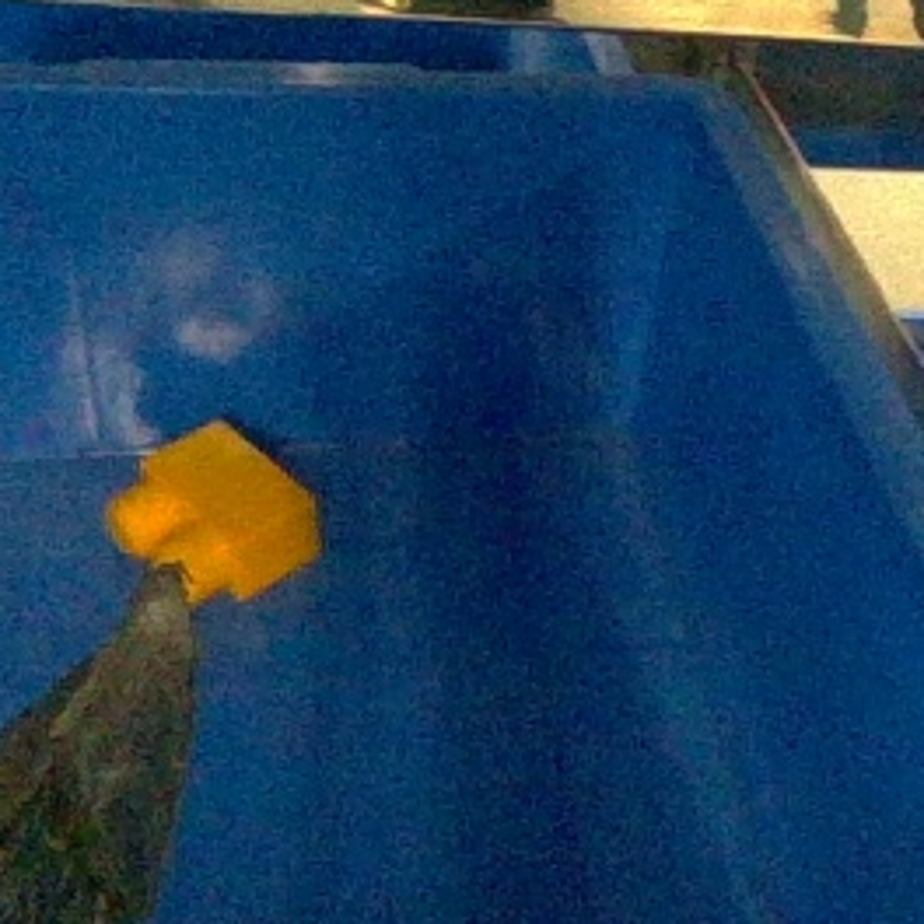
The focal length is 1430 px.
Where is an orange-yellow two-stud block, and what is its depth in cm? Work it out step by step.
Location: (211, 509)
Opposite edges: (141, 460), (284, 572)
Apparent size = √((284 - 141)² + (572 - 460)²) = 182 px
Physical size ≈ 7.0 cm
Depth = focal length · physical size / apparent size = 1430 · 7.0 / 182 = 55.0 cm
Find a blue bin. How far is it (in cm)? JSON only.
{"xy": [656, 824], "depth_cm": 48.1}
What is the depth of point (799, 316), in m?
0.43
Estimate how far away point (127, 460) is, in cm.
58.5
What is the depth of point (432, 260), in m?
0.56
